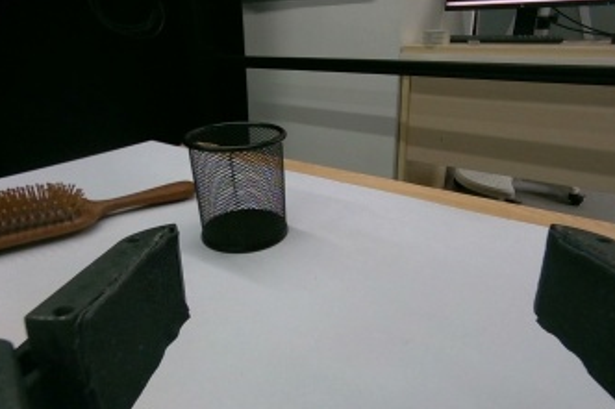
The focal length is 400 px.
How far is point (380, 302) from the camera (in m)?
0.289
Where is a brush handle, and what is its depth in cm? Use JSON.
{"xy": [173, 193], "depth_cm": 45.8}
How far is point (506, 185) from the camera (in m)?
1.905
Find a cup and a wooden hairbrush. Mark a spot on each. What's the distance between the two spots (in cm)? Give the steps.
Cup: at (236, 148), depth ≈ 31.3 cm
Wooden hairbrush: at (0, 221), depth ≈ 36.3 cm
Offset in the image plane ≈ 23.2 cm
Depth offset = 36.3 - 31.3 = 5.0 cm
Straight-line distance = sqrt(offset in the image plane^2 + depth offset^2) = sqrt(23.2^2 + 5.0^2) = 23.7 cm
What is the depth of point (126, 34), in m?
1.146
